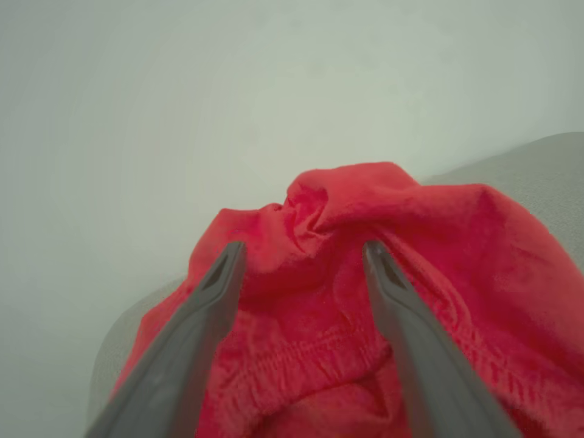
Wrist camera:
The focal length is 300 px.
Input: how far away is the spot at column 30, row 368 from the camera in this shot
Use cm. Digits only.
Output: 42.1
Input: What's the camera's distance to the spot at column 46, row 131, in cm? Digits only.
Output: 31.7
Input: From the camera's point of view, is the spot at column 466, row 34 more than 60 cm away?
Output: no
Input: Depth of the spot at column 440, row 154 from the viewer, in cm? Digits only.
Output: 51.8
